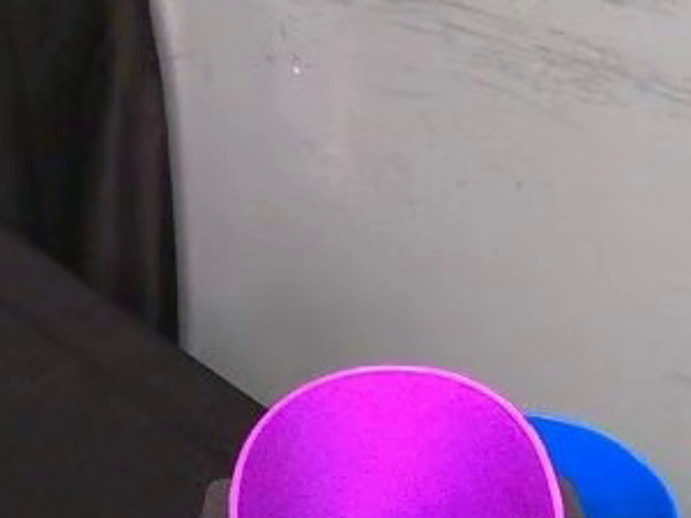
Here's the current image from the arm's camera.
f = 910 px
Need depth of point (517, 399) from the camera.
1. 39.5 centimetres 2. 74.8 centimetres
2.
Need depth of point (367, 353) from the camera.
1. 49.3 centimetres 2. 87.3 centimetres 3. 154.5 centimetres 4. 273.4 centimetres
2.
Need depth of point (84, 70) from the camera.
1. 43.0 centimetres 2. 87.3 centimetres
2.
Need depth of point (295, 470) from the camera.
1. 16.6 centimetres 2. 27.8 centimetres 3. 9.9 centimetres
1.
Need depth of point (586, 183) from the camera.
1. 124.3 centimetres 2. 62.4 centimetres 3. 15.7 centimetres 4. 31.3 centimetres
2.
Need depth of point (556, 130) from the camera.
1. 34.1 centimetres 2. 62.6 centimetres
2.
